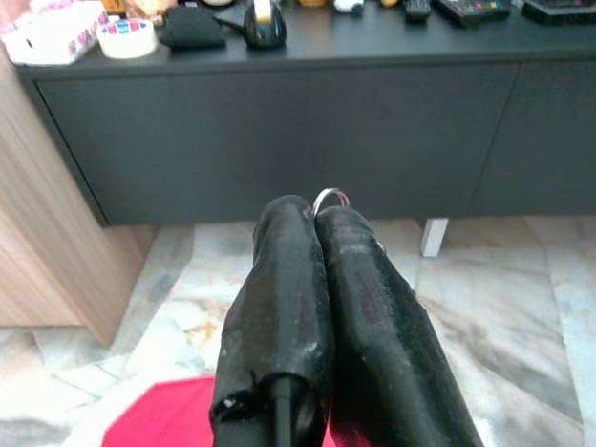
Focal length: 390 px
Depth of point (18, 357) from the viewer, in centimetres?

87.9 cm

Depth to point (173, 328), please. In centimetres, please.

91.6 cm

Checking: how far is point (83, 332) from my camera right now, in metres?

0.919 m

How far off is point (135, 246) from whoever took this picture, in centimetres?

100.0 cm

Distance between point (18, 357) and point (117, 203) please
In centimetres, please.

43.9 cm

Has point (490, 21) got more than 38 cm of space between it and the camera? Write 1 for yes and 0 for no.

1

